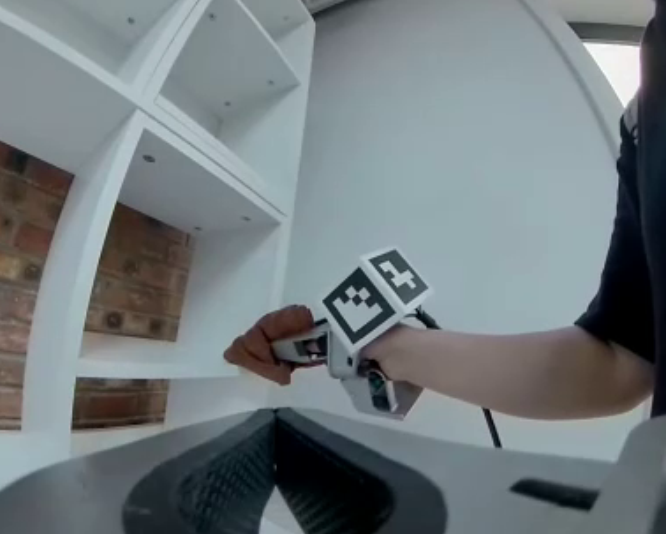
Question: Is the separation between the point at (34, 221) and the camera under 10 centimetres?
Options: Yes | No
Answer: No

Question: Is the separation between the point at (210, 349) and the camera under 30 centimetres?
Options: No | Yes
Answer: No

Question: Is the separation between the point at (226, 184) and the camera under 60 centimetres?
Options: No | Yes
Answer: Yes

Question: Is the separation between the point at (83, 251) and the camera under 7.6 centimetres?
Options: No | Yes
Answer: No

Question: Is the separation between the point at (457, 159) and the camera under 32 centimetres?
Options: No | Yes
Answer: No

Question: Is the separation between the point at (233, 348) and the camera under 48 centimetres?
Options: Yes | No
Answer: Yes

